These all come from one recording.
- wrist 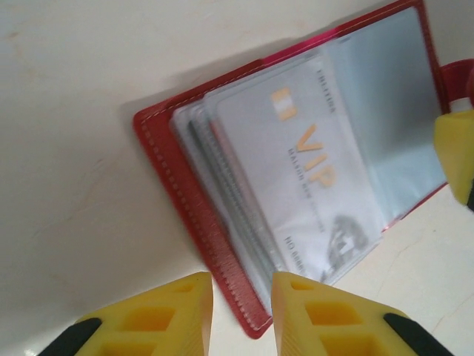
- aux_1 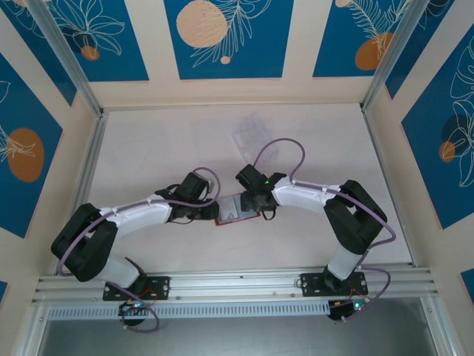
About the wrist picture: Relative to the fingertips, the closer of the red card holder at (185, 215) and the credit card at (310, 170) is the red card holder.
